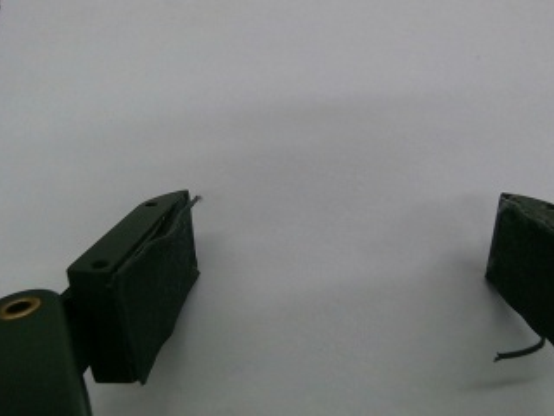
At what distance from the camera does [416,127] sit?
155mm

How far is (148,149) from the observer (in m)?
0.158

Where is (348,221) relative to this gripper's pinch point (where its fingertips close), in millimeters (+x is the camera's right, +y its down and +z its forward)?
(9, -3, 26)

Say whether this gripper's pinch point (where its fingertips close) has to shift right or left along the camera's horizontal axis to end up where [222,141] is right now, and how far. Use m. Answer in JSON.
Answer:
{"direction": "left", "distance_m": 0.040}

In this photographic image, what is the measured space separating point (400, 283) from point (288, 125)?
7.9 cm

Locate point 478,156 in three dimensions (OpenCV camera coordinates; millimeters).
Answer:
(82, -21, 147)

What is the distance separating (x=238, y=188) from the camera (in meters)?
0.148

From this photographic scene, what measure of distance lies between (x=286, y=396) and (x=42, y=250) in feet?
0.327

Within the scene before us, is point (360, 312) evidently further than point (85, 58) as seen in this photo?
No

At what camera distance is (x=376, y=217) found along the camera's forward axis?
139 mm

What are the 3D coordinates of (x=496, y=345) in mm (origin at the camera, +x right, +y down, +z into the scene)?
(60, 38, 98)

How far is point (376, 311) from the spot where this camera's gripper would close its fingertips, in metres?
0.033

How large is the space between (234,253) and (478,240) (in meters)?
0.088

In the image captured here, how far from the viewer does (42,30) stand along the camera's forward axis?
19.1 centimetres

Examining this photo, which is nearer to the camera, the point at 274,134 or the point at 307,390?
the point at 307,390

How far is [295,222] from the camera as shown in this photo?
0.140 m

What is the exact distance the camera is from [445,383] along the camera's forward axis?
112 millimetres

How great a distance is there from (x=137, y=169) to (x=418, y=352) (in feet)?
0.406

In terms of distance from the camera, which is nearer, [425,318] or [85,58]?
[425,318]

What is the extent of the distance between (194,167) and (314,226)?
0.176 ft

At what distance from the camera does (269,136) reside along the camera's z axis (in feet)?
0.518

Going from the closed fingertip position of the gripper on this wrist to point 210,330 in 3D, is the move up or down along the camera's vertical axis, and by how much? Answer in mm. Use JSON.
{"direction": "down", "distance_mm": 28}

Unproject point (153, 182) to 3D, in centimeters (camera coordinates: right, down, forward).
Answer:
(-4.7, -1.0, 14.9)

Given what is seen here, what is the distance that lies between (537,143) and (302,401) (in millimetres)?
137

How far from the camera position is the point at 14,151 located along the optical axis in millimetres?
161
